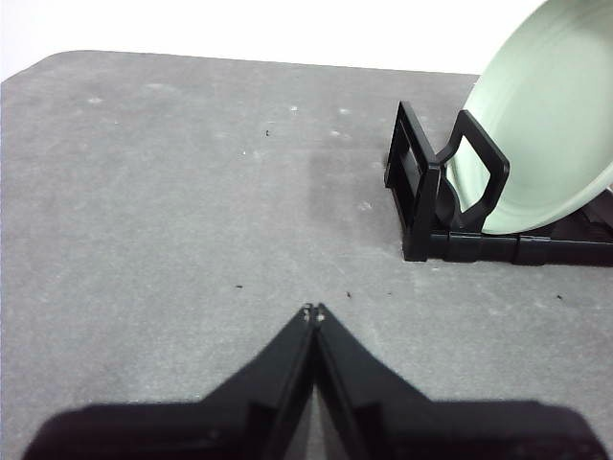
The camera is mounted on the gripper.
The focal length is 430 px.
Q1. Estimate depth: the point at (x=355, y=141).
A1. Maybe 48.0 centimetres.

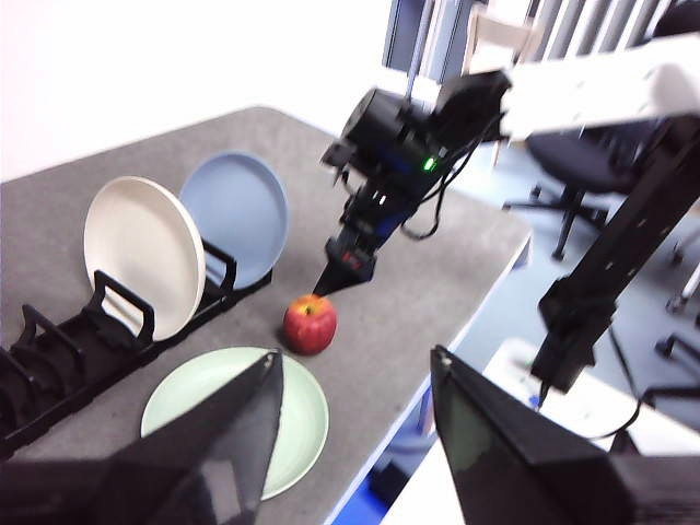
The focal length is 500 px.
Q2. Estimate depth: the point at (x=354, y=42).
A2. Maybe 154.1 centimetres.

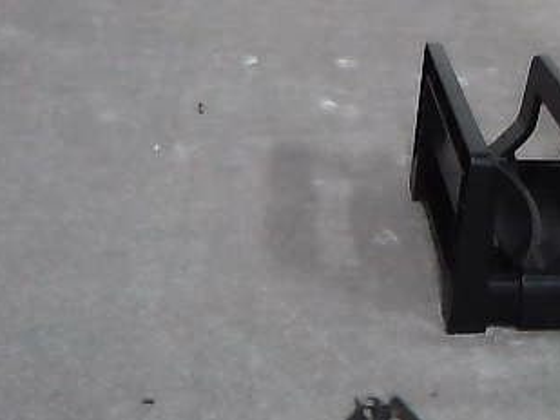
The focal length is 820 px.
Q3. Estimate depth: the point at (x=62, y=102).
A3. Maybe 50.0 centimetres.

